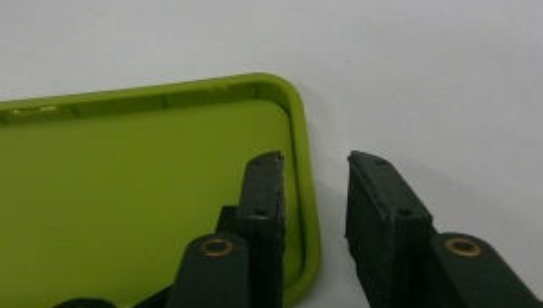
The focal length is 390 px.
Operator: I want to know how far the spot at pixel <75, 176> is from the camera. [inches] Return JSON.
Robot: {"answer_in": 5.4}
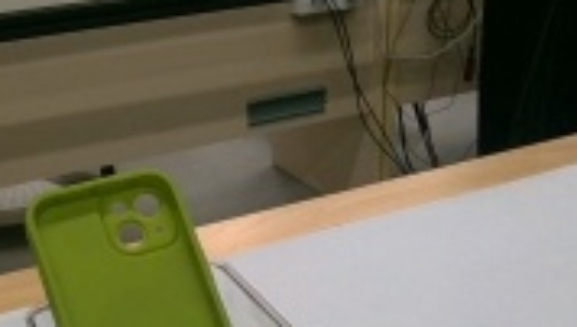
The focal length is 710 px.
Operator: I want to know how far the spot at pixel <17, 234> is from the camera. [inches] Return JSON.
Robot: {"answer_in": 74.0}
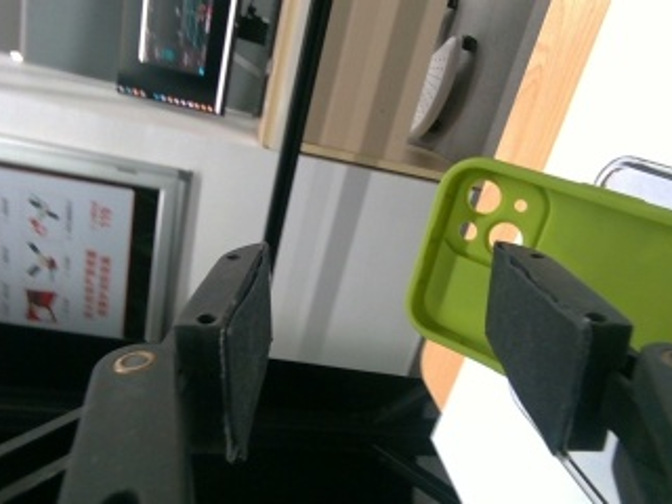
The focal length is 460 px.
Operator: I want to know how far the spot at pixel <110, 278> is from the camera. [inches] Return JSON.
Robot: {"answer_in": 50.7}
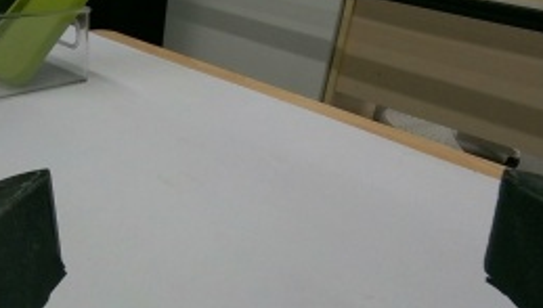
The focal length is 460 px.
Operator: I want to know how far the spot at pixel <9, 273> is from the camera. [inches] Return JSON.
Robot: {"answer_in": 2.8}
